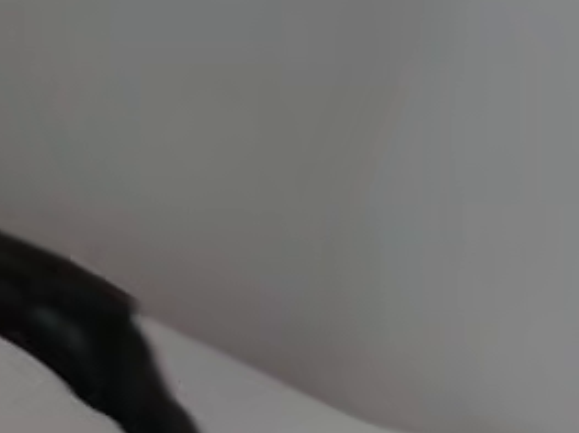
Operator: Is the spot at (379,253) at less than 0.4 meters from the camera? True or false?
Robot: False
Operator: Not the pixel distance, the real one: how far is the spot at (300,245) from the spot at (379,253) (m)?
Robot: About 0.033 meters
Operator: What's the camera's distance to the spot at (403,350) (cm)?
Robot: About 53.7 centimeters
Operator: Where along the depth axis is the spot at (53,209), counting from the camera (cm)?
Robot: About 58.2 centimeters
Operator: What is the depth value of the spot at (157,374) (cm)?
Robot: About 50.7 centimeters
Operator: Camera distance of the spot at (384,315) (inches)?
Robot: About 21.1 inches
